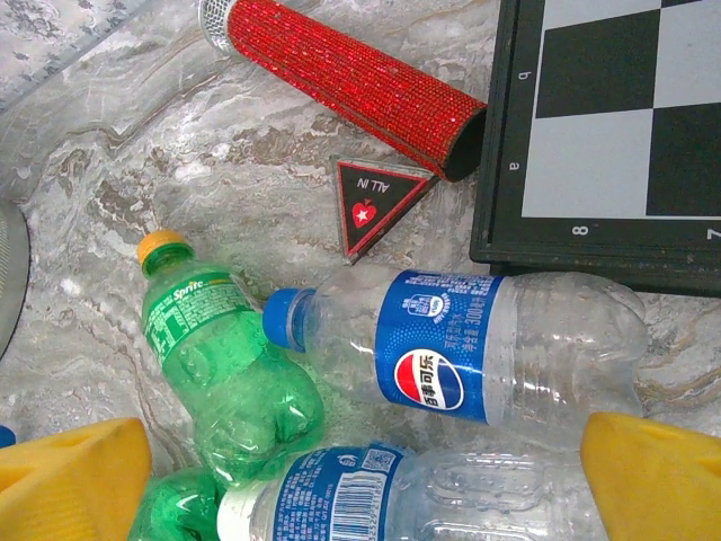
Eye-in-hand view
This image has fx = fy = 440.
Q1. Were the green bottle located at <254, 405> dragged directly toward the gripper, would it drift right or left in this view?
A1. Right.

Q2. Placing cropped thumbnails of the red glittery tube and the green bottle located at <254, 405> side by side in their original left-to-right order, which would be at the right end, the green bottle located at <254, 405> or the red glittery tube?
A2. The red glittery tube.

